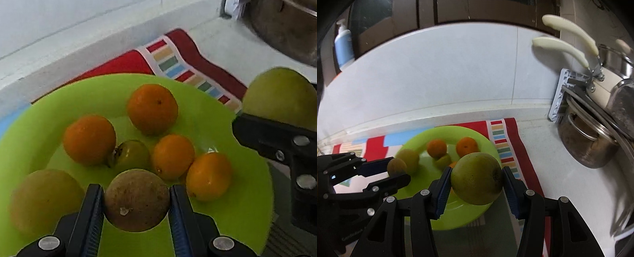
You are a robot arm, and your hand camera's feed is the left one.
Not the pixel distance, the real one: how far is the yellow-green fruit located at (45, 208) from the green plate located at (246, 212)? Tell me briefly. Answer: My estimate is 5.4 in.
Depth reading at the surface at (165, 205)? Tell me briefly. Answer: Roughly 4.1 in from the viewpoint.
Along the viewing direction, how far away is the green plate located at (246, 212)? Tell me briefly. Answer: I'd estimate 7.3 in.
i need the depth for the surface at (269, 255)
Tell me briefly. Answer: The camera is 7.0 in from the surface at (269, 255).
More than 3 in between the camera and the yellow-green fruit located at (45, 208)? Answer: yes
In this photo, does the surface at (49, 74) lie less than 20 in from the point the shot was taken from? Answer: yes
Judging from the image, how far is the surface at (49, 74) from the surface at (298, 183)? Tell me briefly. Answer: ~9.1 in
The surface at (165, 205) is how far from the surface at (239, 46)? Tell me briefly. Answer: ~12.3 in
